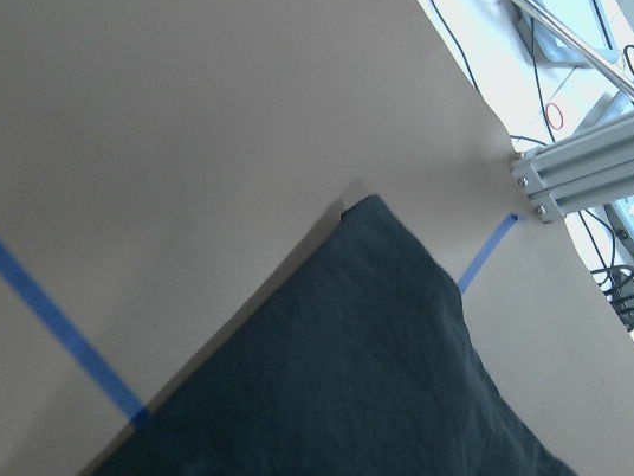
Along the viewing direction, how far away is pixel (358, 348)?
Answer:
363 mm
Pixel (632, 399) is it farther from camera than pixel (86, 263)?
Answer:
Yes
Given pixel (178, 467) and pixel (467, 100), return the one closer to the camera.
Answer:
Pixel (178, 467)
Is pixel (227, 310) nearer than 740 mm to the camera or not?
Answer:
Yes
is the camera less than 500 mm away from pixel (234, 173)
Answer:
Yes
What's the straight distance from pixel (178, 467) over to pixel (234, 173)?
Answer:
174 mm
